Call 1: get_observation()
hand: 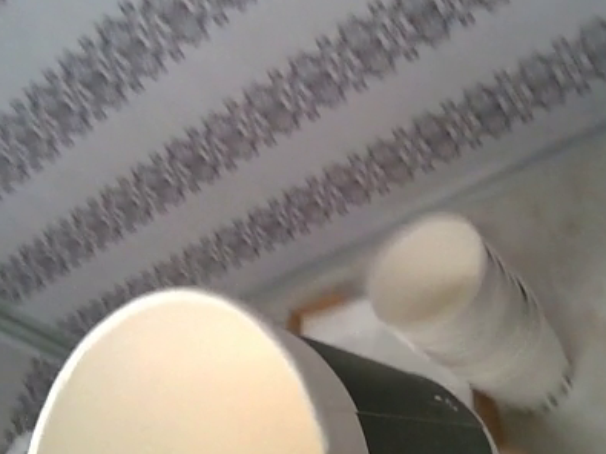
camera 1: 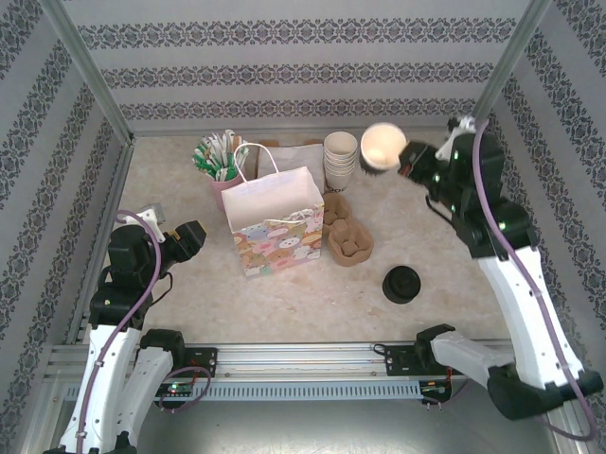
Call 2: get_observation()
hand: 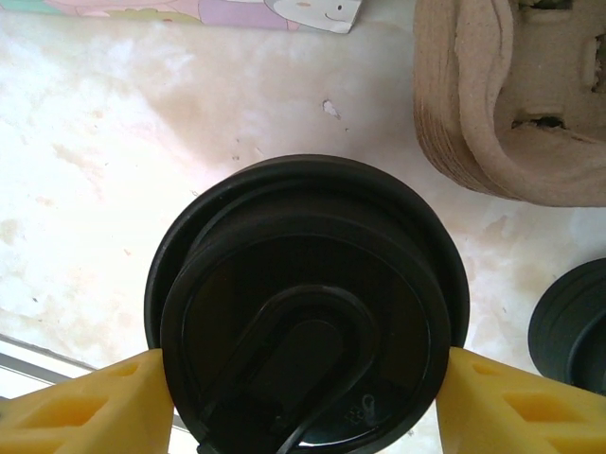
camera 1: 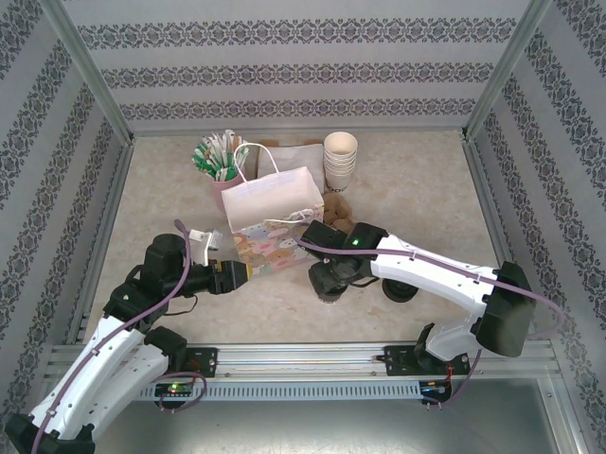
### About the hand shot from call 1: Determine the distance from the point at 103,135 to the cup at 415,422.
Roughly 61.6 centimetres.

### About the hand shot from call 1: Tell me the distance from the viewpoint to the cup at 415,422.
The cup at 415,422 sits about 12.7 centimetres away.

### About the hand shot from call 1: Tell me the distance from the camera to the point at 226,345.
13.1 centimetres or so.

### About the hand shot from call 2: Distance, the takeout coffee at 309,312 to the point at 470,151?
~7.8 centimetres

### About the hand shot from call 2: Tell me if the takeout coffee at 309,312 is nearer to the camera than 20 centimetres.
yes

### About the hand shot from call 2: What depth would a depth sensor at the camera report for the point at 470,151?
That's 12.0 centimetres.

